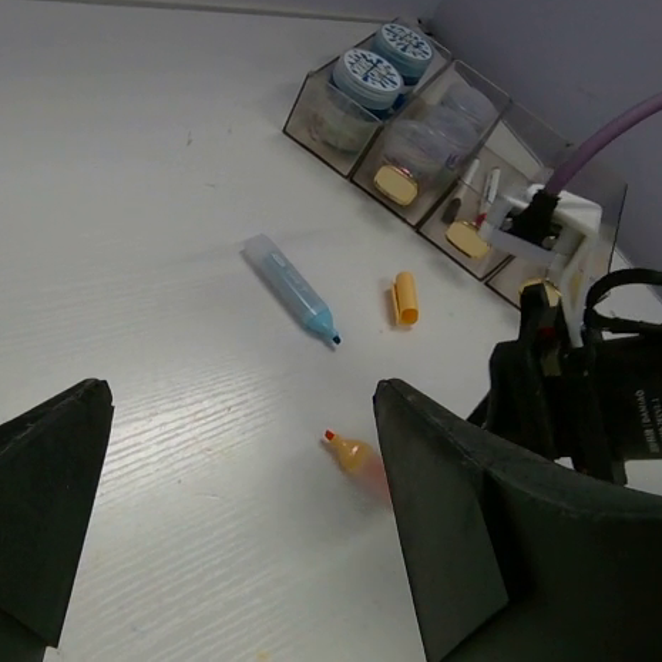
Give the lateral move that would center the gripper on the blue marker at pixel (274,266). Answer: right 0.015 m
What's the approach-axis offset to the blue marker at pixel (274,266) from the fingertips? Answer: 0.213 m
